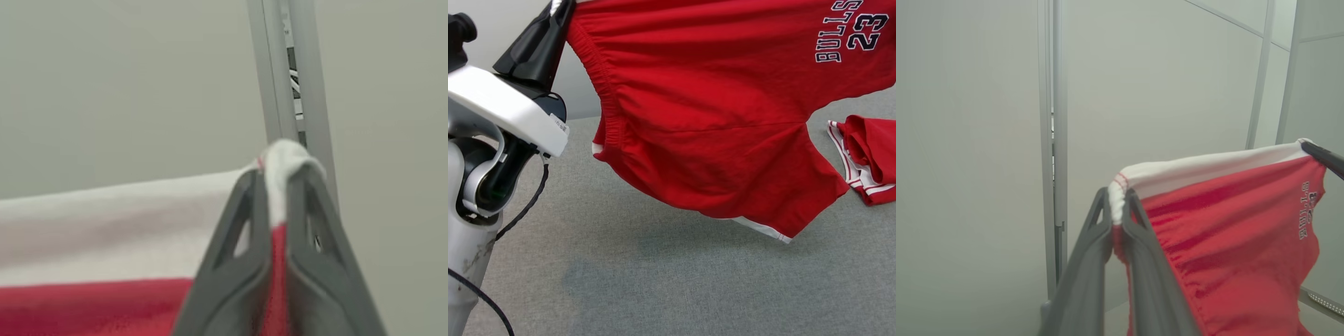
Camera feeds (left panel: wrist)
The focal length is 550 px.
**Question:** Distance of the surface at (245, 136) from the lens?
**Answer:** 641 mm.

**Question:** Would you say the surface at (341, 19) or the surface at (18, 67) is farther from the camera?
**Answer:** The surface at (18, 67).

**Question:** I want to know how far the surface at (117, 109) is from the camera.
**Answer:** 698 mm.

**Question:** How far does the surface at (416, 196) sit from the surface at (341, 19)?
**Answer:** 217 mm.

